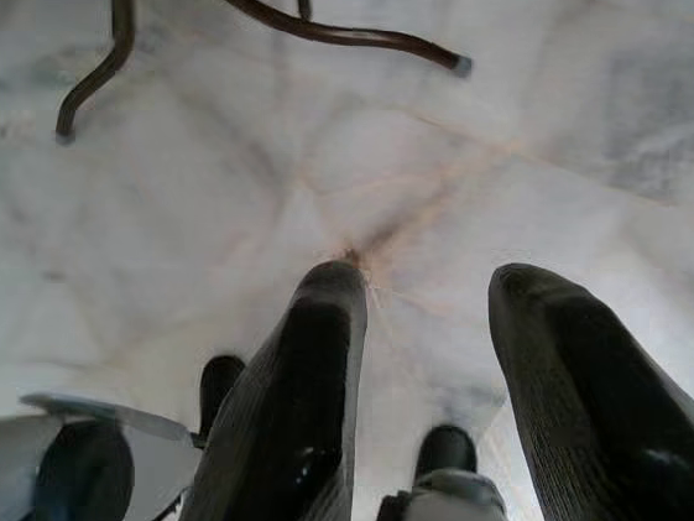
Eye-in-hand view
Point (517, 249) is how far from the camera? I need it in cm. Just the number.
63.7

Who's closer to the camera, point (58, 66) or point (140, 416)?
point (140, 416)

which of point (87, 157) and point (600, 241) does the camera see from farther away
point (87, 157)

